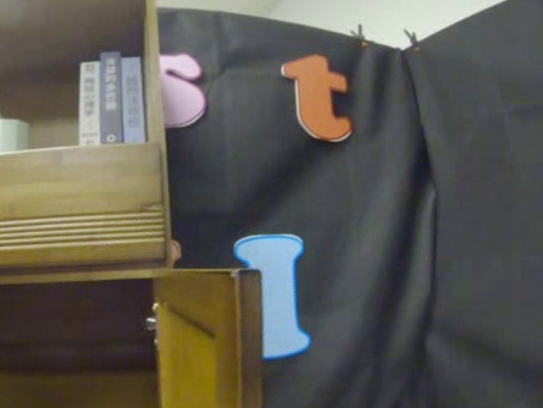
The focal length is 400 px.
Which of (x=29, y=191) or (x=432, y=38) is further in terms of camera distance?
(x=432, y=38)

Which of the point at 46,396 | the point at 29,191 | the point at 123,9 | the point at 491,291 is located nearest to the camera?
the point at 29,191

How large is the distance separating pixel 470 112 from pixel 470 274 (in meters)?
0.466

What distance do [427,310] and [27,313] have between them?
96.1cm

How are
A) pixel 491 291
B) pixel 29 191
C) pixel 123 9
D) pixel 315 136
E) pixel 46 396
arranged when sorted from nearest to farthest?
pixel 29 191
pixel 46 396
pixel 123 9
pixel 491 291
pixel 315 136

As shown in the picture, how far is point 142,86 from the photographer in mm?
676

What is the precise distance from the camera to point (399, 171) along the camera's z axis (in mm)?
1029

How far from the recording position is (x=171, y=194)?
2.825 ft

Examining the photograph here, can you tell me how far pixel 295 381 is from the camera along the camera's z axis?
32.19 inches

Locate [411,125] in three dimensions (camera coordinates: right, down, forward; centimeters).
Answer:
(41.8, -27.0, 109.2)

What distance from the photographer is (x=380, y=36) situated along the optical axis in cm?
143.8

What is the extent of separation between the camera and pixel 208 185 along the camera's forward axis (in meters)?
0.893

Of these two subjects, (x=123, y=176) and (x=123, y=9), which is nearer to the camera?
(x=123, y=176)

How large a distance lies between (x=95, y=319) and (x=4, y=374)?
0.235m

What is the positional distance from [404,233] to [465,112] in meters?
0.416

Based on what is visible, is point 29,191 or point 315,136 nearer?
point 29,191

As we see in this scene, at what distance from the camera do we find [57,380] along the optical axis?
1.853ft

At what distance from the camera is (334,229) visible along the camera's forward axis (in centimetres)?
96.5

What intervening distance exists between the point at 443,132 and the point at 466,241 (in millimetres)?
345

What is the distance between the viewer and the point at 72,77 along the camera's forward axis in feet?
2.566

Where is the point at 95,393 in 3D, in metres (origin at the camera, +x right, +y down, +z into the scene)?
(-0.274, 0.347, 0.517)

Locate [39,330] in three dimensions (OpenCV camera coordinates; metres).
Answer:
(-0.466, 0.284, 0.656)

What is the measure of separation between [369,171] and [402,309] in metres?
0.406
